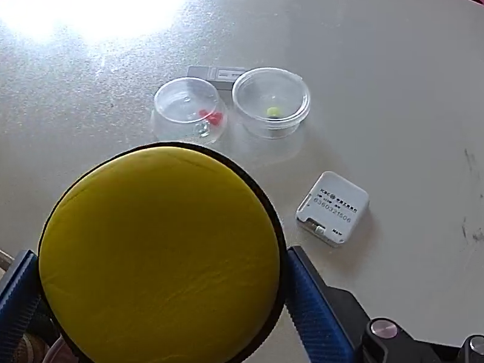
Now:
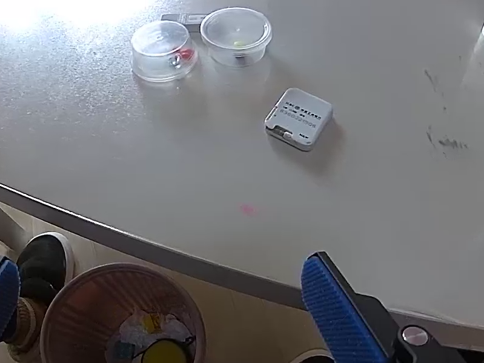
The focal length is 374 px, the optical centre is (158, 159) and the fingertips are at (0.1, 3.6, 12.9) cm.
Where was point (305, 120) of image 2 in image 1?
[339, 212]
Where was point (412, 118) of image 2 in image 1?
[447, 208]
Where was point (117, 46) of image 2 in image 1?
[138, 99]
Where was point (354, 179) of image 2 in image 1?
[384, 281]
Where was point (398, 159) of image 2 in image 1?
[431, 257]
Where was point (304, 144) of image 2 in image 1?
[336, 241]
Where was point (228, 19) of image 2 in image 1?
[262, 81]
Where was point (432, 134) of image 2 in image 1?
[467, 228]
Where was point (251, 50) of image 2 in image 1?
[286, 124]
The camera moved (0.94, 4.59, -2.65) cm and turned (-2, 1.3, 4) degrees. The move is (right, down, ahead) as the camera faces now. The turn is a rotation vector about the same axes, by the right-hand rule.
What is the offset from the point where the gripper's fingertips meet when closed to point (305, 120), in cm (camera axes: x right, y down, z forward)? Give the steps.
Same point in image 1: (339, 212)
Lens distortion: too large to triangulate
Depth ≈ 24.8 cm
Right of the camera ≈ 10.4 cm
Down from the camera ≈ -2.7 cm
Offset = (right, down, depth) − fingertips = (10.4, -2.7, 24.8) − (0.1, 3.6, 12.9) = (10.3, -6.3, 11.9) cm
Would closing now pinch that exact spot? no
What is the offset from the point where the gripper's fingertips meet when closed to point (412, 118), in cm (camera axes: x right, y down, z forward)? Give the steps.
Same point in image 1: (447, 208)
Lens distortion: too large to triangulate
Depth ≈ 24.2 cm
Right of the camera ≈ 19.9 cm
Down from the camera ≈ -3.2 cm
Offset = (right, down, depth) − fingertips = (19.9, -3.2, 24.2) − (0.1, 3.6, 12.9) = (19.8, -6.8, 11.3) cm
Would closing now pinch that exact spot? no
